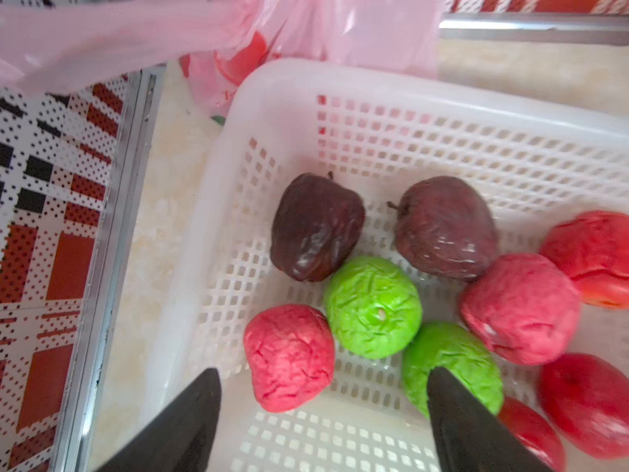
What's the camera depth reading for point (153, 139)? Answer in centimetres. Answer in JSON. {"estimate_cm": 29.8}
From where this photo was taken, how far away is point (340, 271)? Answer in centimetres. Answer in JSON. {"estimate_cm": 20.8}
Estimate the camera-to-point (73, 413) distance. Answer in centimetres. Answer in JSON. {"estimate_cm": 28.6}
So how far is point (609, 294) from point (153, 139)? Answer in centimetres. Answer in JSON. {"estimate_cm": 42.6}
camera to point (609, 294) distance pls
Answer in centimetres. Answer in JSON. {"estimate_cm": 17.8}
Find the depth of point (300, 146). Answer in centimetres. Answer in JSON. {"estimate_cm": 22.5}
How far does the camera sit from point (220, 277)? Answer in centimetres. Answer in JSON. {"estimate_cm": 18.0}
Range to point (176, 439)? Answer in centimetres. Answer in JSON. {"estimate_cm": 7.1}
